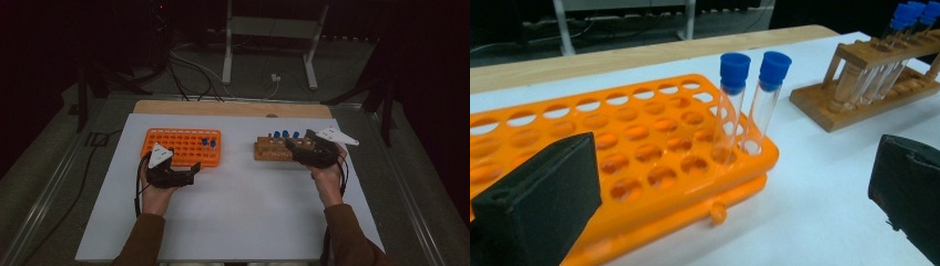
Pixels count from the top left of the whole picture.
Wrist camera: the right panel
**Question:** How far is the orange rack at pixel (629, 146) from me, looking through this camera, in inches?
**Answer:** 7.3 inches

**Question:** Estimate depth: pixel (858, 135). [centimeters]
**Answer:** 30.3 centimeters

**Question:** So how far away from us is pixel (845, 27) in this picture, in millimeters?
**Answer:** 1177 millimeters

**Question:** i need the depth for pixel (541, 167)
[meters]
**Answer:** 0.065 meters

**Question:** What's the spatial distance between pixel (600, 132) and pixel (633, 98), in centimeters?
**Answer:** 4.5 centimeters

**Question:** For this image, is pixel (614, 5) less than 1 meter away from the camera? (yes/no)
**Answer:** no

